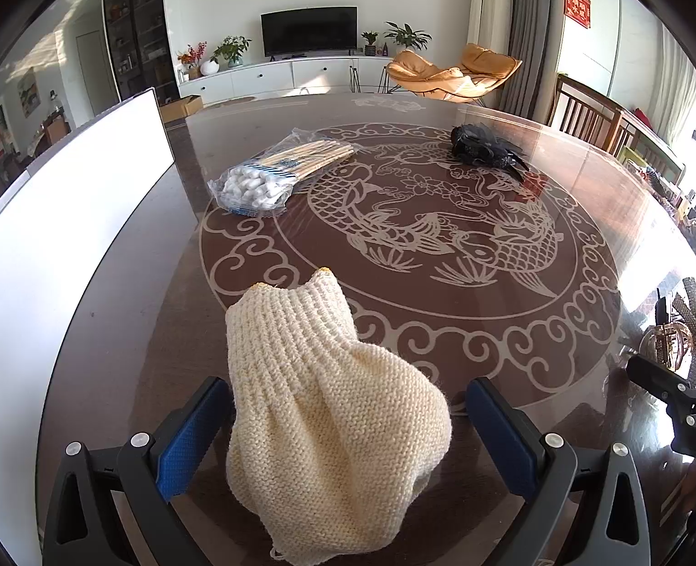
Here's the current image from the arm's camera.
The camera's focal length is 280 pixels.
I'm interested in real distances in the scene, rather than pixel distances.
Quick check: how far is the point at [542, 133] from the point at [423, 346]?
~51.4 centimetres
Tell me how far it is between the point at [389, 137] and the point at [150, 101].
~26.3 centimetres
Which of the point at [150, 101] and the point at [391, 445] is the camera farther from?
the point at [150, 101]
